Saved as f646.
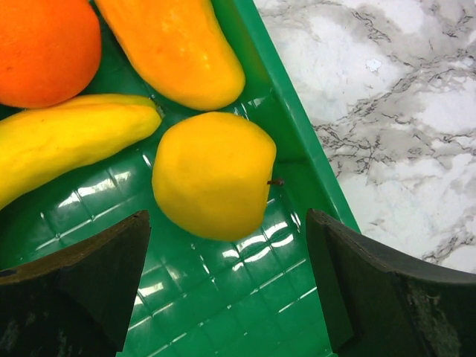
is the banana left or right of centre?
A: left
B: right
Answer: A: left
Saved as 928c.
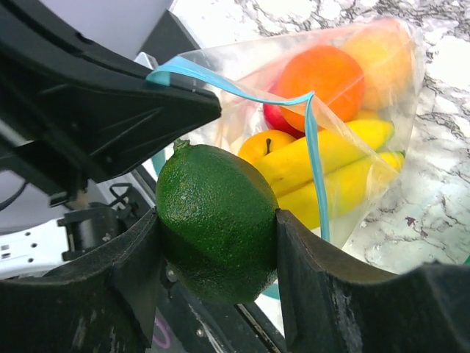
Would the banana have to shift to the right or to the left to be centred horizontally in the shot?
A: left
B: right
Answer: A: left
